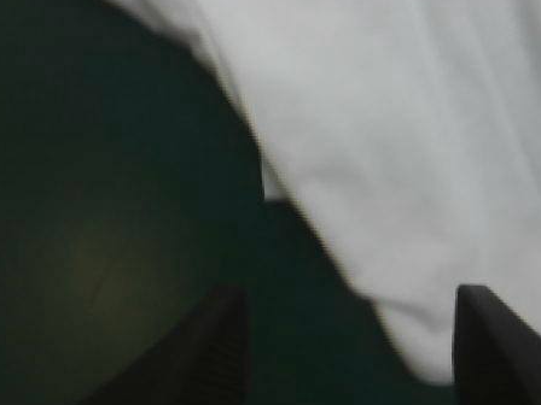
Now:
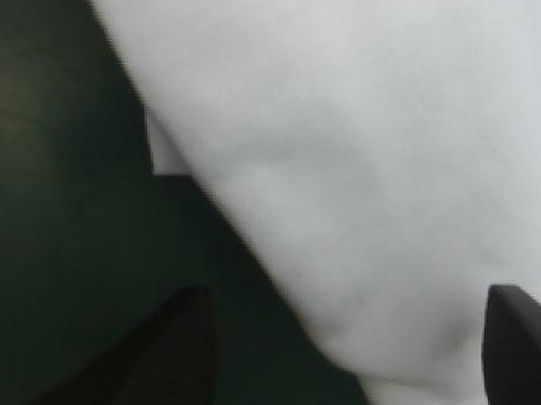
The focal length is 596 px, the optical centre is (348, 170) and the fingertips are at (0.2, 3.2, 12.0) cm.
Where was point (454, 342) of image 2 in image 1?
[428, 283]
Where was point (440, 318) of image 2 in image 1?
[416, 268]
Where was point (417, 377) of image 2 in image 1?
[407, 305]
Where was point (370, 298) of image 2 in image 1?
[375, 253]
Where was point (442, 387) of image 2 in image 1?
[424, 315]
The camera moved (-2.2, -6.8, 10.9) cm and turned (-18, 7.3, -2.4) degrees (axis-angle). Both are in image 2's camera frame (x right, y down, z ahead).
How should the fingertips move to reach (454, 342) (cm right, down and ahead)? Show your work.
In image 1: (428, 283)
Lens distortion: small
Without the rotation = (428, 283) rotated by (18, -7.3, 2.4) degrees = (350, 95)
Disparity in y = 95 - 342 = -247 px
Pixels from centre = 95 - 170 = -75 px
Depth = (focal length · move down - pixels from centre · move ahead) / disparity = (596 · (-6.8) - (-75) · 10.9) / (-247) = (-4052.8 - (-817.5)) / (-247) = -3235.3 / (-247) = 13.1 cm
Right of the camera = (x - centre x) · depth / focal length = (454 - 348) · 13.1 / 596 = 2.3 cm
Down from the camera = (y - centre y) · depth / focal length = (342 - 170) · 13.1 / 596 = 3.8 cm
Offset = (right, down, depth) - fingertips = (2.3, 3.8, 13.1) - (0.2, 3.2, 12.0) = (2.1, 0.6, 1.1) cm
Between the fingers? maybe
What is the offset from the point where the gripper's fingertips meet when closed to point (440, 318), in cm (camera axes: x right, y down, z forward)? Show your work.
In image 1: (416, 268)
Lens distortion: small
Without the rotation = (416, 268) rotated by (18, -7.3, 2.4) degrees = (339, 80)
Disparity in y = 80 - 318 = -238 px
Pixels from centre = 80 - 170 = -90 px
Depth = (focal length · move down - pixels from centre · move ahead) / disparity = (596 · (-6.8) - (-90) · 10.9) / (-238) = (-4052.8 - (-981)) / (-238) = -3071.8 / (-238) = 12.9 cm
Right of the camera = (x - centre x) · depth / focal length = (440 - 348) · 12.9 / 596 = 2.0 cm
Down from the camera = (y - centre y) · depth / focal length = (318 - 170) · 12.9 / 596 = 3.2 cm
Offset = (right, down, depth) - fingertips = (2.0, 3.2, 12.9) - (0.2, 3.2, 12.0) = (1.8, 0.0, 0.9) cm
Between the fingers? maybe
